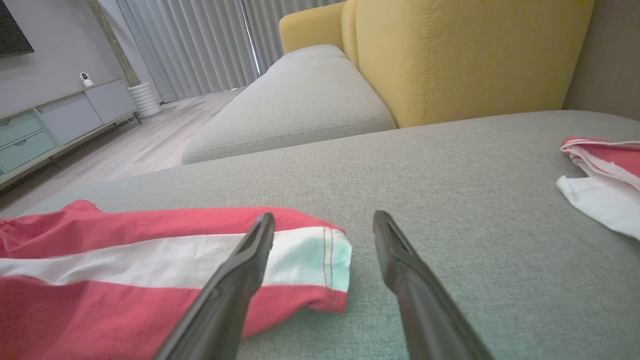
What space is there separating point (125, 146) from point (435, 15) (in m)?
2.532

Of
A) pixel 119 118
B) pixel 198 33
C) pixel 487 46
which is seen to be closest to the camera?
pixel 487 46

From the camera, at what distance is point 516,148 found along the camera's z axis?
26.7cm

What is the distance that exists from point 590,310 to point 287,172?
280 mm

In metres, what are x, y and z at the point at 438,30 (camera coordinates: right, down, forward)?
(0.200, -0.289, 0.410)

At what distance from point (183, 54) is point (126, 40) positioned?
2.149ft

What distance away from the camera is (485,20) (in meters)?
0.387

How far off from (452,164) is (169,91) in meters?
4.297

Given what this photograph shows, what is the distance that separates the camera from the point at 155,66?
10.946ft

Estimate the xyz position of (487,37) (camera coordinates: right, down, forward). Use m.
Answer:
(0.280, -0.274, 0.400)

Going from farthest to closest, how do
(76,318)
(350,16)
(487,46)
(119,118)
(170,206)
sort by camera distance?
(119,118)
(350,16)
(487,46)
(170,206)
(76,318)

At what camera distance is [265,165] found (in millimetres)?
343

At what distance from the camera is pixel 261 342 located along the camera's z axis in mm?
149

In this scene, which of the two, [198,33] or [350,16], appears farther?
[198,33]

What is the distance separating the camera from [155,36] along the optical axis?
3.130 meters

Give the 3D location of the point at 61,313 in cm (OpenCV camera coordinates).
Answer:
(-18.7, 8.2, 16.8)

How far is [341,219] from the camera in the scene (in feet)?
0.710

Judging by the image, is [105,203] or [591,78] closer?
[105,203]

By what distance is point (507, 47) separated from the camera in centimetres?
40.6

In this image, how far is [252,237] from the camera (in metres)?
0.093

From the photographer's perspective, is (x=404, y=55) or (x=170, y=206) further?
(x=404, y=55)

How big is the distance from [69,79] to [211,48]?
163.0 cm

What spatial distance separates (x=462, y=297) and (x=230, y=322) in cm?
13.9
